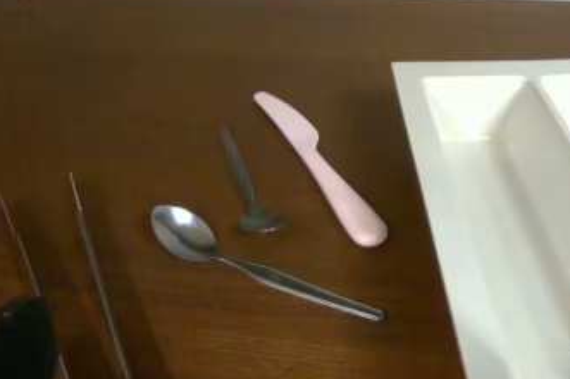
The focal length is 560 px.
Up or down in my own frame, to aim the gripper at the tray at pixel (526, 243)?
down
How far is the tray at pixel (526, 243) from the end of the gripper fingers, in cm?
26.1
